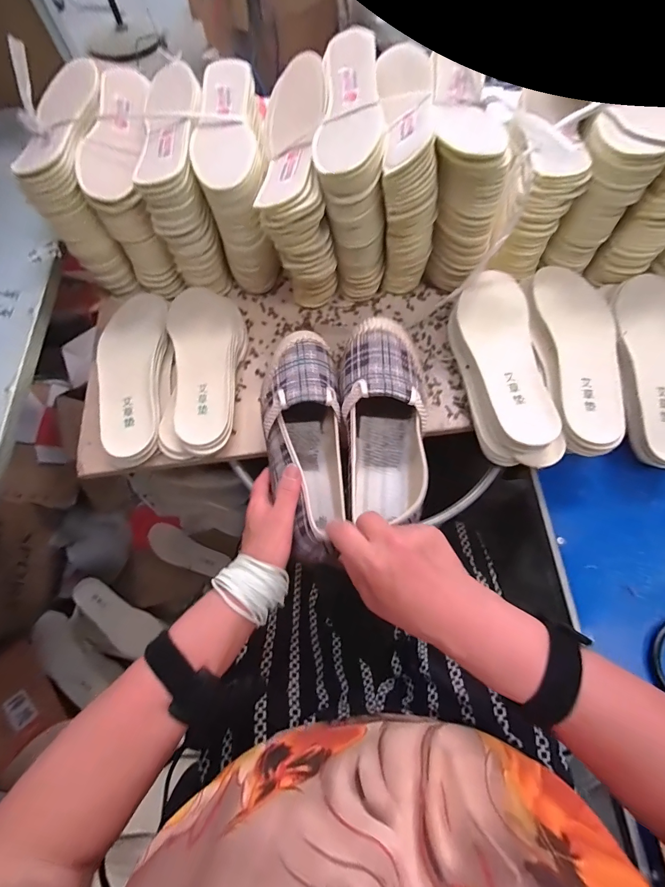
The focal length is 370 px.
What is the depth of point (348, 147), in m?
0.457
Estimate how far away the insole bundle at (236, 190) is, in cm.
52.3
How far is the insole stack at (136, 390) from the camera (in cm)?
49.3
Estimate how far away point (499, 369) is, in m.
0.438
